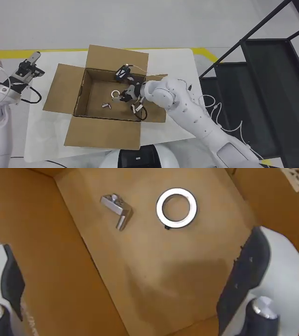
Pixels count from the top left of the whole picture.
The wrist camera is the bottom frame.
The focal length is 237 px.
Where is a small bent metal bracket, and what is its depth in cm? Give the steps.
Pixel: (119, 210)
Opposite edges: (109, 194), (127, 223)
Apparent span = sqrt((127 - 109)**2 + (223 - 194)**2) = 34 px
Actual span ~ 4.7 cm
Distance from the camera = focal length * actual span / apparent span = 237 * 4.7 / 34 = 32.8 cm
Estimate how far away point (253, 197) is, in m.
0.244
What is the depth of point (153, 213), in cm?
32.0
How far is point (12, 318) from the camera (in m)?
0.083
